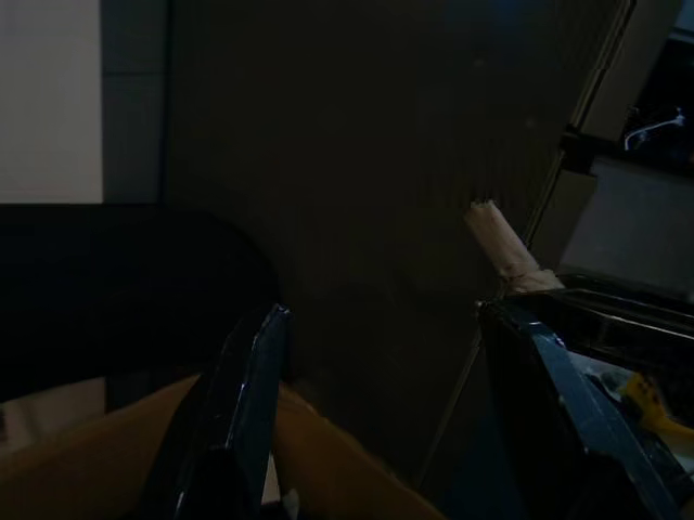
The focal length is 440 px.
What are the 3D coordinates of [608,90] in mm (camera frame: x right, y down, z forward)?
(298, -195, 505)

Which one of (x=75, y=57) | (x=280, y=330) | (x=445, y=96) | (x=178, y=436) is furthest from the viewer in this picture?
(x=445, y=96)

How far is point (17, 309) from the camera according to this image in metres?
0.392

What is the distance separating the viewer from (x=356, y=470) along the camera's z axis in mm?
439

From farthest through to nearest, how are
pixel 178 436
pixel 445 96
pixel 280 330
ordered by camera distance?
1. pixel 445 96
2. pixel 280 330
3. pixel 178 436

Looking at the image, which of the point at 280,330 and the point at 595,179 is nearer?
the point at 280,330

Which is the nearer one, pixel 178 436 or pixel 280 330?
pixel 178 436

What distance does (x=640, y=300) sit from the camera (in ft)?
0.463

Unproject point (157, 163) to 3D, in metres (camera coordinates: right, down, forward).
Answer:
(-0.248, -0.124, 0.566)

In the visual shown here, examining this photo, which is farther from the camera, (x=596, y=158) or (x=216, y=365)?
(x=596, y=158)

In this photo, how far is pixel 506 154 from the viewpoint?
21.15 inches

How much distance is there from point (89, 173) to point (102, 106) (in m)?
0.071

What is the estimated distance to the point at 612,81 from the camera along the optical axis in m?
0.501

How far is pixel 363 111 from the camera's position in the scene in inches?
20.84

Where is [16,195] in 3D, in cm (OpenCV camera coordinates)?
(-35.5, -6.8, 46.7)

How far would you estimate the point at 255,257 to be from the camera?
0.532m

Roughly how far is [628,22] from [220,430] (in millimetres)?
596

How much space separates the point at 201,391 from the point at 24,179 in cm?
50.8

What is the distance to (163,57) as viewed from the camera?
52.1 cm

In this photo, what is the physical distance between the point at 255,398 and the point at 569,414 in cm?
5.1

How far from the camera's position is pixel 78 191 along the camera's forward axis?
0.460 m

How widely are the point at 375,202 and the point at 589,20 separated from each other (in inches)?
12.18
